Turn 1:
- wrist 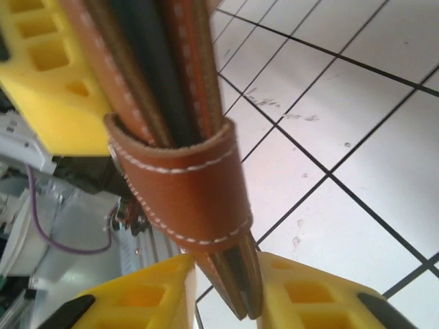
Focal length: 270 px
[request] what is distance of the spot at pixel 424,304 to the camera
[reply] Approximately 16.6 cm.
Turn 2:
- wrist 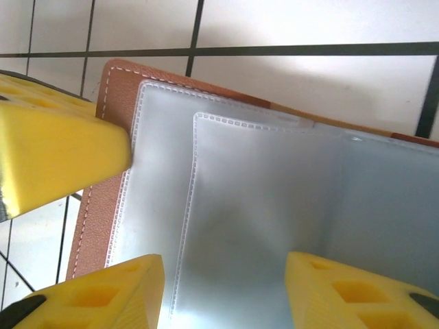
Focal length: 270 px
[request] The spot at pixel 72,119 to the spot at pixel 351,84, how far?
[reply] Approximately 9.3 cm.
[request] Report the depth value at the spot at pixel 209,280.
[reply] Approximately 10.9 cm.
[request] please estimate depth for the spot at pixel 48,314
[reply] Approximately 5.8 cm.
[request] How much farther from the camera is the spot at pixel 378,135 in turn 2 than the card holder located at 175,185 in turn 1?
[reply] 4.0 cm.
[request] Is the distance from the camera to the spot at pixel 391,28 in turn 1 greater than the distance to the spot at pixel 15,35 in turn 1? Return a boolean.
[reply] True
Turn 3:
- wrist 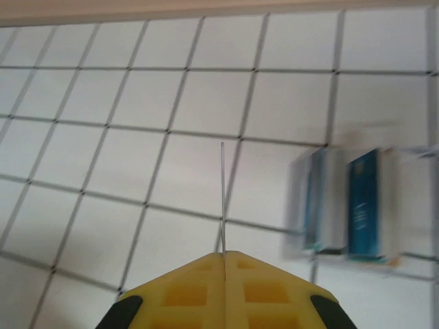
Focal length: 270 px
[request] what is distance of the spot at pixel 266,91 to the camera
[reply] Approximately 34.2 cm.
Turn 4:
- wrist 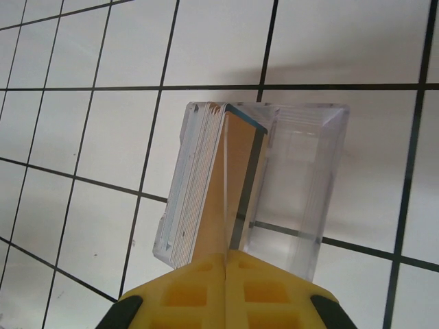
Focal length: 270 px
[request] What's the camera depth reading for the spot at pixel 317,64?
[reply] Approximately 18.6 cm.
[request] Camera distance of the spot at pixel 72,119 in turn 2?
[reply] Approximately 8.4 cm.
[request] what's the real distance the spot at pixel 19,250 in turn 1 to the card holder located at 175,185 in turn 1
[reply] Approximately 88.5 cm.
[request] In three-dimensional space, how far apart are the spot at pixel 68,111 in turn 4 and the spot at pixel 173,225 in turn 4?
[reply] Approximately 24.6 cm.
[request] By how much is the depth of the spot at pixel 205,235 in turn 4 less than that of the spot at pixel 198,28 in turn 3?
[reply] 27.2 cm.
